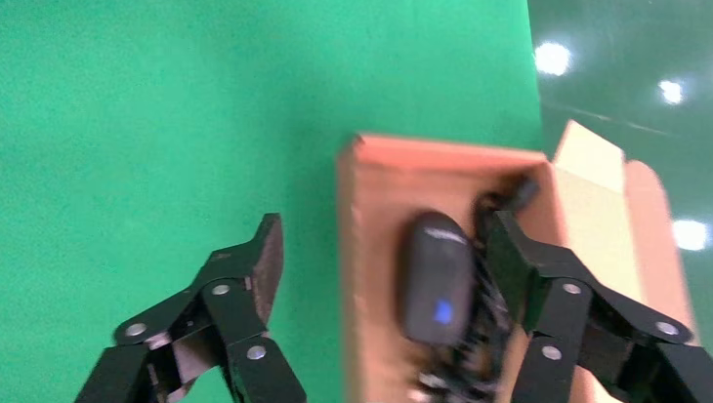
Q1. How far back from the lens is the mouse at (436, 273) in cm? No need to be exact.
A1. 32 cm

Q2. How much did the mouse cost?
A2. I can't tell its price from a photo.

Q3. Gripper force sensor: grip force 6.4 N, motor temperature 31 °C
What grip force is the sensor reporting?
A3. 6.4 N

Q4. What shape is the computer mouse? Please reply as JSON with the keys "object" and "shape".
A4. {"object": "computer mouse", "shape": "elongated oval"}

Q5. The spot at (152, 374) is how far from the camera in cm? No need to be exact.
A5. 9 cm

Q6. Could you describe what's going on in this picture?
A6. Two black gripper fingers reach in from the bottom of the view, with an open cardboard box between and beneath them. Inside the box are a dark computer mouse and a bundle of black cable. The box sits on a bright green surface, with a shinier dark green area showing reflected lights at the upper right.

Q7. What distance separates the point at (442, 311) from the camera in cm? No need to be exact.
A7. 31 cm

